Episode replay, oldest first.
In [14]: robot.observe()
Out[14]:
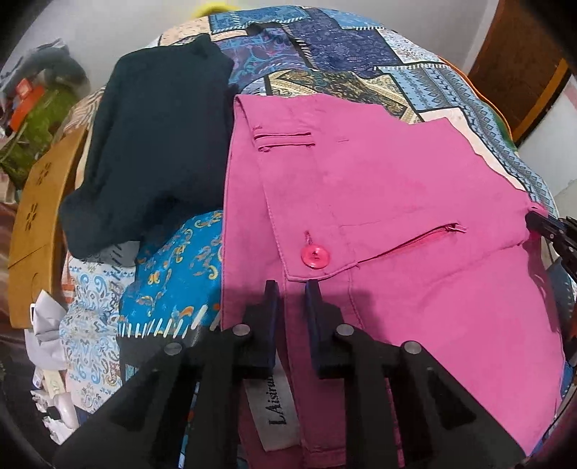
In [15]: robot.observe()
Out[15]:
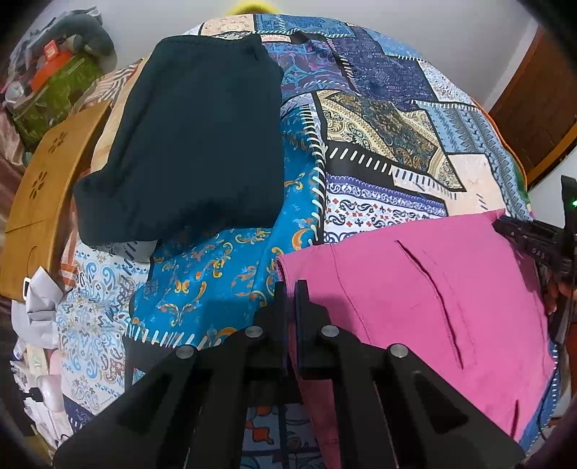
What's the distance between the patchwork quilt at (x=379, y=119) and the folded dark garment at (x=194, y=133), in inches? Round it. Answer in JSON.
{"answer_in": 9}

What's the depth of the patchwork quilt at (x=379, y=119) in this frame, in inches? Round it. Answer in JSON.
{"answer_in": 10}

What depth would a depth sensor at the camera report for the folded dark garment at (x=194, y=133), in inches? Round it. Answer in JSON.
{"answer_in": 7}

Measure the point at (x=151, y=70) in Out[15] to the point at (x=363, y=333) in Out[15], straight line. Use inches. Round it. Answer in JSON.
{"answer_in": 14}

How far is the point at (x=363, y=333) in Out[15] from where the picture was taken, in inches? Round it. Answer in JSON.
{"answer_in": 4}

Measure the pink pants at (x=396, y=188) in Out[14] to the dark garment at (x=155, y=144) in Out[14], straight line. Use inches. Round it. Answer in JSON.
{"answer_in": 8}

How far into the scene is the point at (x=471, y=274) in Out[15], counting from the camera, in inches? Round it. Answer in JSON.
{"answer_in": 5}

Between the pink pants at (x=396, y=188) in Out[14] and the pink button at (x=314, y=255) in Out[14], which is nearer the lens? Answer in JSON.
{"answer": "pink button"}

